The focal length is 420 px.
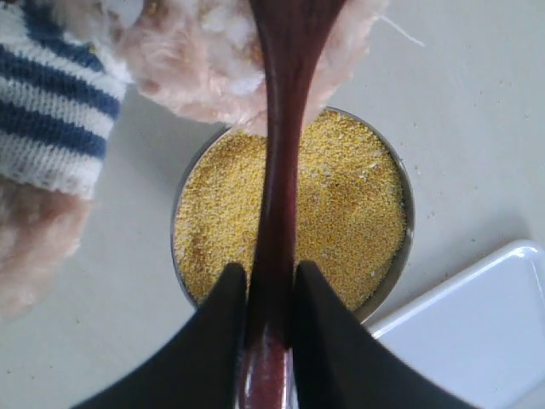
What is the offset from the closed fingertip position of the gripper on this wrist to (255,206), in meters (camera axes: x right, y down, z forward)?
(-0.009, -0.020, 0.134)

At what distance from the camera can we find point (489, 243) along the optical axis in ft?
1.247

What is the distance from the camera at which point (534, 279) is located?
398mm

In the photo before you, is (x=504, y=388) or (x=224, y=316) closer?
(x=224, y=316)

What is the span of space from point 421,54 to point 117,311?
0.968ft

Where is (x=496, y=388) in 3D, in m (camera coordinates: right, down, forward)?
(0.222, 0.198, 0.415)

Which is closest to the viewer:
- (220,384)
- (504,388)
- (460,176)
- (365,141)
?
(220,384)

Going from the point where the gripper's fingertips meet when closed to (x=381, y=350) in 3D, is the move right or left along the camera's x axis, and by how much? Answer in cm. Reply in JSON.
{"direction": "right", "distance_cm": 2.1}

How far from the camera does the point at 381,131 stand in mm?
329

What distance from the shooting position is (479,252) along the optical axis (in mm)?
379

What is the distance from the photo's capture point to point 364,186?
26.4cm

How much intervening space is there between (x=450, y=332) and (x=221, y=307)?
358 millimetres

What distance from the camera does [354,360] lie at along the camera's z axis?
7.3 centimetres

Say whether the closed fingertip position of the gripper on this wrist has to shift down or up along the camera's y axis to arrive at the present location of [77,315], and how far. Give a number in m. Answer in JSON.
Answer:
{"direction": "down", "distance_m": 0.057}

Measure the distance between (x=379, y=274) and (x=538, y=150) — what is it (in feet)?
0.699

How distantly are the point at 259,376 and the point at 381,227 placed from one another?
18.6cm

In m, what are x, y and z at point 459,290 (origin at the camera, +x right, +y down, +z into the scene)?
(0.169, 0.093, 0.378)

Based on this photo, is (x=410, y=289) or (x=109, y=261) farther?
(x=410, y=289)

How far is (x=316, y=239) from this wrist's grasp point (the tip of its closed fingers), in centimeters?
15.6

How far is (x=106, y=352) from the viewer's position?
0.987 feet

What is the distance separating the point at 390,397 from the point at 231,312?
38 mm

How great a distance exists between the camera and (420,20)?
320 millimetres

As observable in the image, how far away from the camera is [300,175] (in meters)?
0.259

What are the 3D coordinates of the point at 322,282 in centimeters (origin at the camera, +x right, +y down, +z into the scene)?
(1.3, 2.4, 10.5)

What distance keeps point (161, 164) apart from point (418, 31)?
0.217 m

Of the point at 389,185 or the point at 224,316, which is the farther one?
the point at 389,185

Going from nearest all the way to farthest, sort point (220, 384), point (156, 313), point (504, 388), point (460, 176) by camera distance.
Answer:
point (220, 384), point (156, 313), point (460, 176), point (504, 388)
